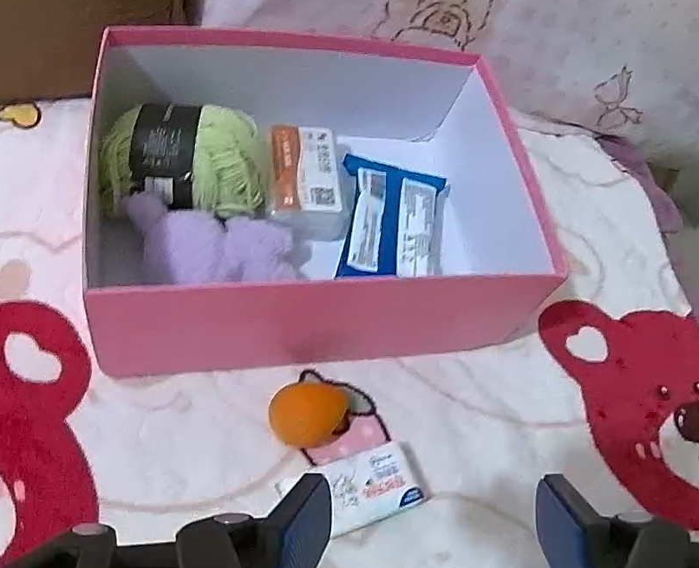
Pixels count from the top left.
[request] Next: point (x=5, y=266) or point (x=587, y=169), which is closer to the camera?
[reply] I'd say point (x=5, y=266).
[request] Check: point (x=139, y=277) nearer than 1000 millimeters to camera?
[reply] yes
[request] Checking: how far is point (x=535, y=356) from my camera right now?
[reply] Its depth is about 478 millimeters.
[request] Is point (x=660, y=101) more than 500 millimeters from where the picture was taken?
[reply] yes
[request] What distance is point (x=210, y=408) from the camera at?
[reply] Maybe 398 millimeters.
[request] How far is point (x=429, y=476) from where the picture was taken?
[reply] Looks like 407 millimeters.
